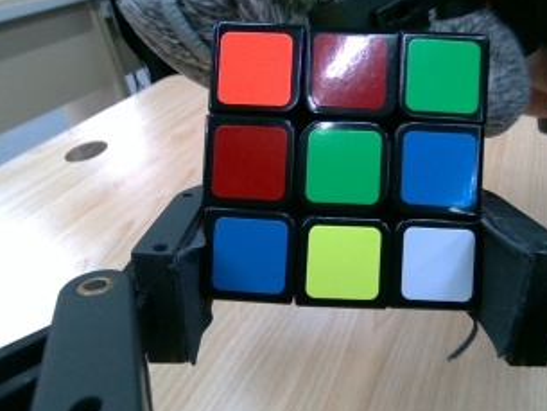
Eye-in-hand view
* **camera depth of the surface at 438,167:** 8 cm.
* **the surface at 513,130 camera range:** 37 cm.
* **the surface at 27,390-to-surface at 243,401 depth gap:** 14 cm.
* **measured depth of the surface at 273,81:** 8 cm.
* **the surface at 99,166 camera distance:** 44 cm.
